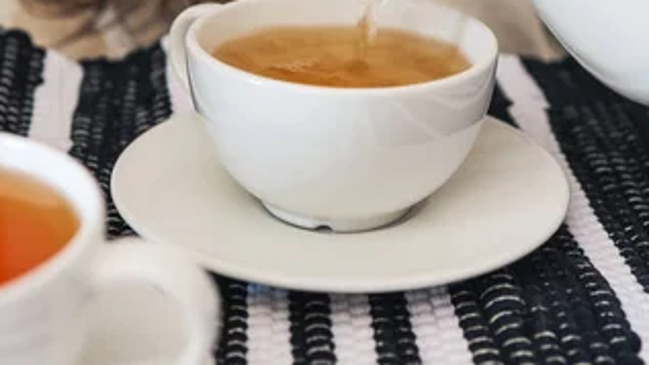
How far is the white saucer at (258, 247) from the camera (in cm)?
49.0
